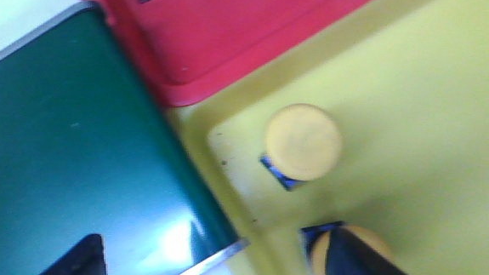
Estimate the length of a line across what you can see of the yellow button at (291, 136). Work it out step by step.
Physical size ≈ 3.8 cm
Edges: (273, 116), (326, 173)
Size in the image = √((326 - 273)² + (173 - 116)²) = 78 px
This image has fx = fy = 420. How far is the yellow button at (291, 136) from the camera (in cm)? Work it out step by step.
Distance from the camera = focal length · physical size / size in the image = 420 · 3.8 / 78 = 20.5 cm
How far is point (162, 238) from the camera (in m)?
0.214
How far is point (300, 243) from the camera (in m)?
0.272
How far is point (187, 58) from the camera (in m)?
0.298
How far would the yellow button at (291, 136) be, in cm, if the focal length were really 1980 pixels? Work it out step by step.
Distance from the camera = focal length · physical size / size in the image = 1980 · 3.8 / 78 = 96.5 cm
